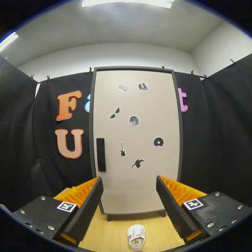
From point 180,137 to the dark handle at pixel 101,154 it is 33.0 cm.
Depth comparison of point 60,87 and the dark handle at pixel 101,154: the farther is point 60,87.
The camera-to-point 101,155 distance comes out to 38.9 cm.
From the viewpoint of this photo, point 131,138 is 42.9 cm away.
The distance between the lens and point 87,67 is 124.1 cm.
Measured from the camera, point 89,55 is 127.4 cm away.
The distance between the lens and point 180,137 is 44.3 cm.
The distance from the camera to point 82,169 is 95.0 cm.
